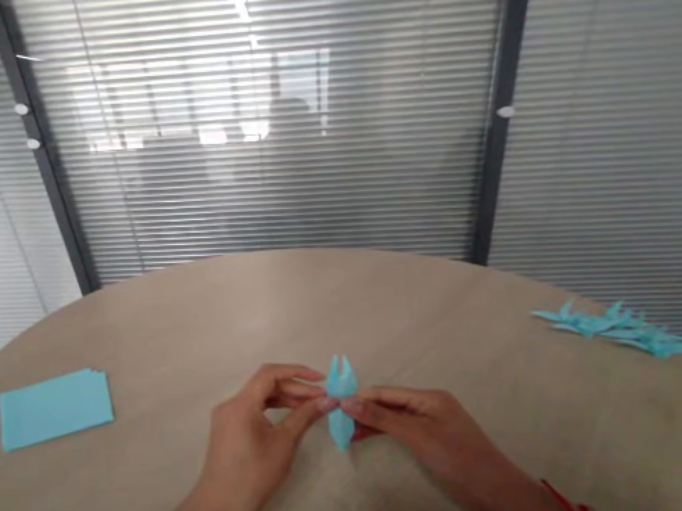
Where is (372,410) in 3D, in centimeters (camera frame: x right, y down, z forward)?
(2.0, 15.0, 34.1)

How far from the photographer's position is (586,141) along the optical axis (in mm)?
1173

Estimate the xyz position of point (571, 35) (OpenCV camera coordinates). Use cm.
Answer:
(48.2, -63.3, 106.1)

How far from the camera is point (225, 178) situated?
9.198 ft

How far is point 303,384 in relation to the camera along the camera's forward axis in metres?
0.341

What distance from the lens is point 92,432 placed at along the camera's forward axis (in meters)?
0.407

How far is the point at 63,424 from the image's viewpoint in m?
0.409

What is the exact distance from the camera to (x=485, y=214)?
1243 mm

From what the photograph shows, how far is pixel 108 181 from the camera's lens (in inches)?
107.02

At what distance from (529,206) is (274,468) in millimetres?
1115

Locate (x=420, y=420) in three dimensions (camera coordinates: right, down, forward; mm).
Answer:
(50, 151, 328)

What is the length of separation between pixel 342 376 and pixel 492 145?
98.0 cm

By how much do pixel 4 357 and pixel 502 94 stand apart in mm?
1175

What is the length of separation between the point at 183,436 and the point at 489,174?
1048 millimetres

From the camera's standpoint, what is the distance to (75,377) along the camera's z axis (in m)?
0.487

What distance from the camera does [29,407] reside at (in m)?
0.431
